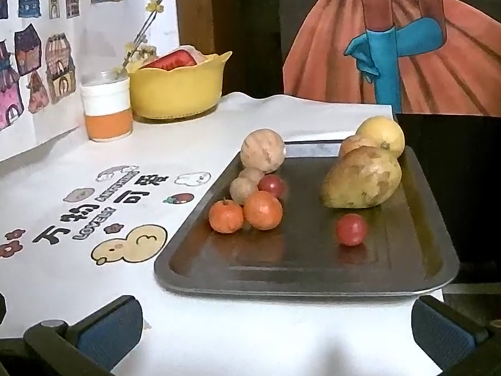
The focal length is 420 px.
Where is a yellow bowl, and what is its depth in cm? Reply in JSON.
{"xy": [183, 92], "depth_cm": 66.9}
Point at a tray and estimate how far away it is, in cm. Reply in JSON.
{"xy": [406, 256], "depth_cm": 28.6}
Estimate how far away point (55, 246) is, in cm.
33.1
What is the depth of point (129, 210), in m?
0.39
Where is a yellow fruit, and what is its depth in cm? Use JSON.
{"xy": [366, 175], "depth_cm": 34.0}
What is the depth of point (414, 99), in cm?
102.1
